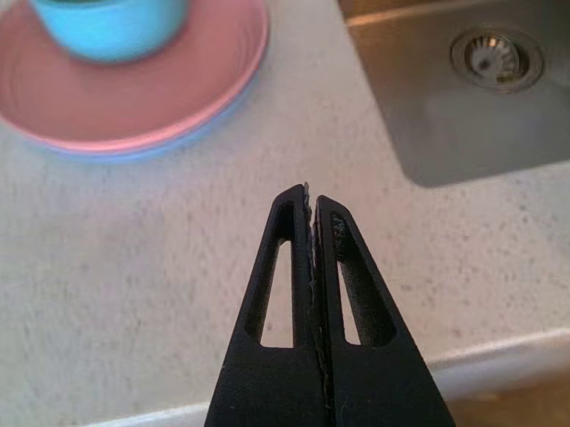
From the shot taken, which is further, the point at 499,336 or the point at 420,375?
the point at 499,336

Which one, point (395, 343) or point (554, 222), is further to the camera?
point (554, 222)

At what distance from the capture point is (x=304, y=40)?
1.240 feet

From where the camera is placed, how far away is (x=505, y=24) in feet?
2.15

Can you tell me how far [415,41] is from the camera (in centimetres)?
64.9

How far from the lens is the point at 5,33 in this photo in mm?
356

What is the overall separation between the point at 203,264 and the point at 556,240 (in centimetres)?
20.6

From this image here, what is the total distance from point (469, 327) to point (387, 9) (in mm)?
527

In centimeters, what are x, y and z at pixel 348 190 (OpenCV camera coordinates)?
(4.0, -1.5, 31.0)

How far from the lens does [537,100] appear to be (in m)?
0.59

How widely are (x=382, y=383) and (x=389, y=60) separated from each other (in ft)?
2.01

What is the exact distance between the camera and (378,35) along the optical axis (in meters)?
0.66

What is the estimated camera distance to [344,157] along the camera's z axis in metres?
0.32

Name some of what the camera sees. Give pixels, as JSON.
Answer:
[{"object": "light-blue plate", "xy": [199, 134]}]

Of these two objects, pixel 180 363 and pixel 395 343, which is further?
pixel 180 363

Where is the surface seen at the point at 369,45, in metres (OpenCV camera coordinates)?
(0.112, -0.225, 0.656)

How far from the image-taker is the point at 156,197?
31.4cm

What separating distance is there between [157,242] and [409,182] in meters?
0.16
